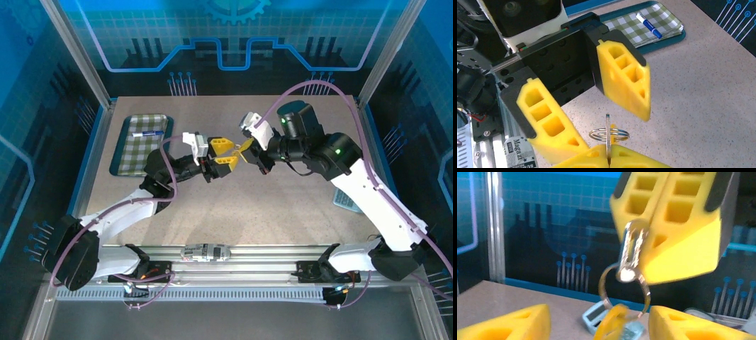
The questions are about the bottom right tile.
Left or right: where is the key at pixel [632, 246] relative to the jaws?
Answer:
Right
